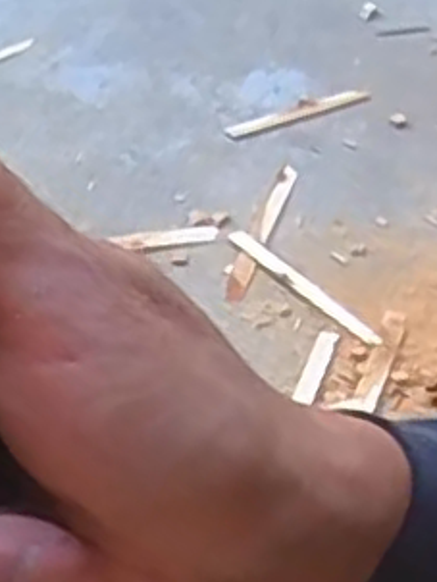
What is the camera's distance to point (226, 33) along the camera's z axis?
156.7 cm

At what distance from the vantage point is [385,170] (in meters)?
1.349

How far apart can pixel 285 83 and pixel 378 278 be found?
371 millimetres

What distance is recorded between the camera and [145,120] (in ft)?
4.694

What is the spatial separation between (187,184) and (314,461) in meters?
1.119

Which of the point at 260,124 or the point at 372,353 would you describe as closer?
the point at 372,353

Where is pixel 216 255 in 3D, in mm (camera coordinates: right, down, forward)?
(-3, -42, 1266)

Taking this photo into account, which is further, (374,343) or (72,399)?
(374,343)

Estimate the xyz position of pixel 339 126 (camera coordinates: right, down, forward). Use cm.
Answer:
(15.6, -21.2, 140.4)

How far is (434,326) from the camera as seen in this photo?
118.9cm

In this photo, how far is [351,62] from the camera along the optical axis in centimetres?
149.9

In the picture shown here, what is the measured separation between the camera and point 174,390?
8.22 inches

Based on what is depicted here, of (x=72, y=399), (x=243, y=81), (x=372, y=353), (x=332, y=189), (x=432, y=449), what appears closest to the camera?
(x=72, y=399)

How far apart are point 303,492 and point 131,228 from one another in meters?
1.096

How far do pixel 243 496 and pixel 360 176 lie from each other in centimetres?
114.3

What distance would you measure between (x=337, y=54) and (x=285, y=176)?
267 millimetres

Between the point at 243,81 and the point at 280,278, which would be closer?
the point at 280,278

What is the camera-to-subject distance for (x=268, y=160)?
4.463 feet

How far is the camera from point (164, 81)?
1.482 metres

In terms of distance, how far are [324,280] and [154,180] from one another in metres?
0.272

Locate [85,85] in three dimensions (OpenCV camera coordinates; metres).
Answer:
(-0.185, -0.286, 1.495)

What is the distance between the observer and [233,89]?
1475 millimetres

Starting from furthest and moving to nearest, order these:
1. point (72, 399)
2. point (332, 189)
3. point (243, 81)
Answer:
point (243, 81)
point (332, 189)
point (72, 399)
